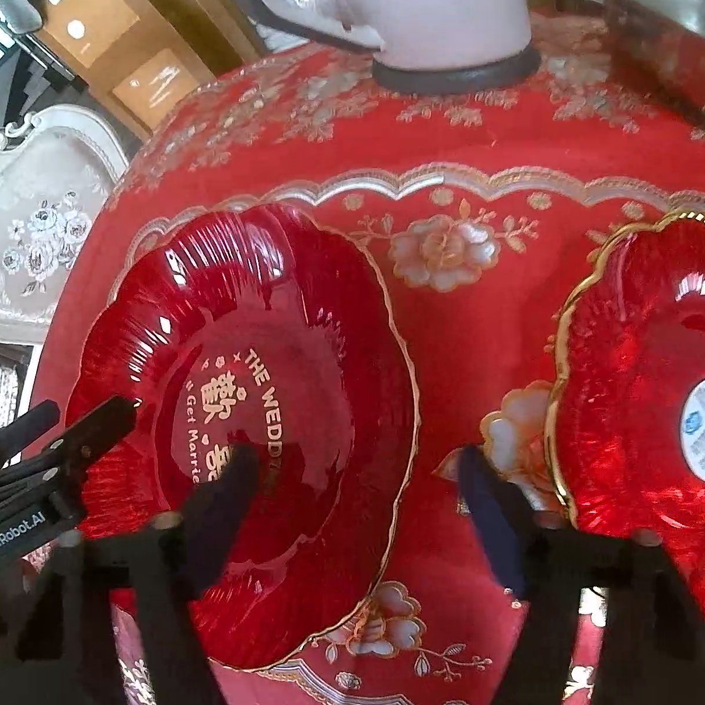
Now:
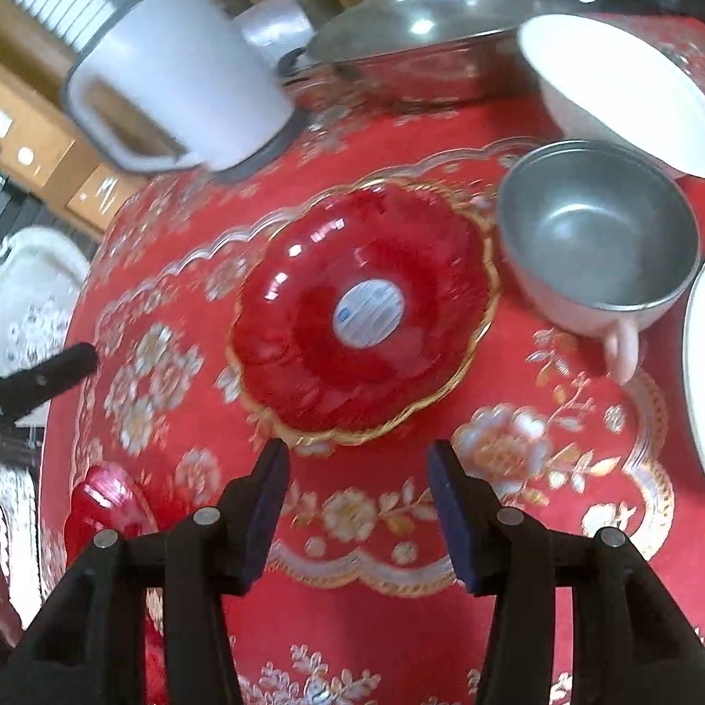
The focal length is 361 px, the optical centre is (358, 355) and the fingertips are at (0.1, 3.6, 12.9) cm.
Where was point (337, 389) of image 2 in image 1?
[672, 536]
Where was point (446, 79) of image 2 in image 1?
out of view
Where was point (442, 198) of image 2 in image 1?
out of view
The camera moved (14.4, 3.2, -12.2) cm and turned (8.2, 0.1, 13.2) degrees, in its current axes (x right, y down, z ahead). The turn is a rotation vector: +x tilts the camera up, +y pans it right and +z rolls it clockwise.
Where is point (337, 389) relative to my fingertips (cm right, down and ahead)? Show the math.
Same point in image 1: (672, 536)
Lens distortion: too large to triangulate
Depth by eye ≈ 19.7 cm
Right of the camera = (x - centre x) * depth / focal length = (337 - 358) * 19.7 / 361 = -1.1 cm
Down from the camera = (y - centre y) * depth / focal length = (389 - 355) * 19.7 / 361 = 1.9 cm
Offset = (right, down, depth) - fingertips = (-1.1, 1.9, 19.7) - (0.1, 3.6, 12.9) = (-1.2, -1.7, 6.8) cm
Would the fingertips close on that exact spot? no
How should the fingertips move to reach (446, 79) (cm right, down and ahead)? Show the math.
Same point in image 1: out of view, so can't triangulate
Depth by eye ≈ 20.7 cm
Right of the camera ≈ 6.6 cm
Down from the camera ≈ -20.8 cm
Offset = (right, down, depth) - fingertips = (6.6, -20.8, 20.7) - (0.1, 3.6, 12.9) = (6.5, -24.4, 7.8) cm
Would the fingertips close on that exact spot? no
